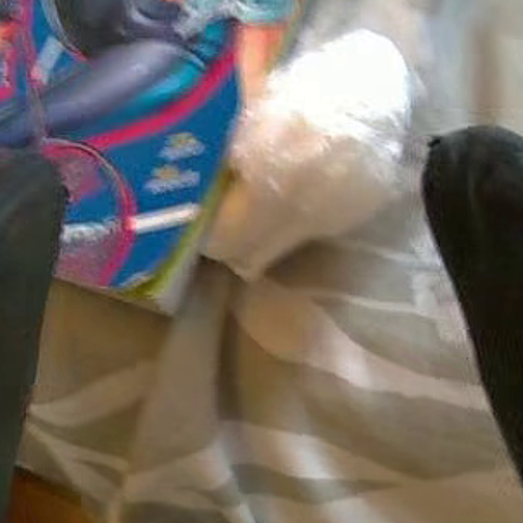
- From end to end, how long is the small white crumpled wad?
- 2.8 in
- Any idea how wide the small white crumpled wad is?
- 1.8 in
